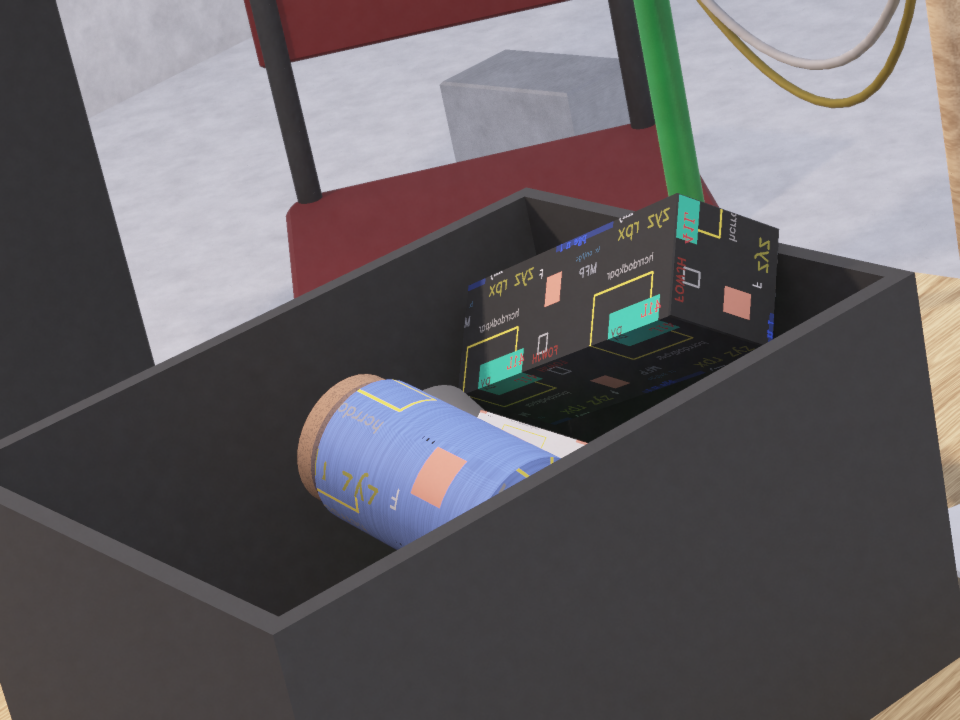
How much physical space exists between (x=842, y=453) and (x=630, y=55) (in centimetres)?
158.1

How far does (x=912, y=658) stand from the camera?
4.329ft

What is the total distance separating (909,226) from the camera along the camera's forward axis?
3.633m

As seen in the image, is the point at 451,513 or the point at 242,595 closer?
the point at 451,513

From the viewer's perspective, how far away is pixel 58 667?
1.252 m

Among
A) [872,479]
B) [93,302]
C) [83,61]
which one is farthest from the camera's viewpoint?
[83,61]

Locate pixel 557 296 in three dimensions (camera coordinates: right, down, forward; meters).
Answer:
(0.041, -0.034, 1.360)

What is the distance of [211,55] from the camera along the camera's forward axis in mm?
5195

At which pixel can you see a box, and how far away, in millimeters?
(621,311), 1303 millimeters

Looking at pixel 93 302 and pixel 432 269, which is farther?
pixel 93 302

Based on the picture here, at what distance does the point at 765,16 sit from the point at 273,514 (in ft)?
11.255

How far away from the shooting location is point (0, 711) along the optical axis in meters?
1.497

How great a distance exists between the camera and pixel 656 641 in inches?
47.08

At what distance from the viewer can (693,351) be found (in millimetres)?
1313

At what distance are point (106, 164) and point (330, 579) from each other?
3318 mm

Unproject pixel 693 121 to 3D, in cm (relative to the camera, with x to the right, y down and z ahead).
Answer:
(35.5, -39.7, 423.6)

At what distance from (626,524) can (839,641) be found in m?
0.172

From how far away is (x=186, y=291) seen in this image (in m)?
3.974
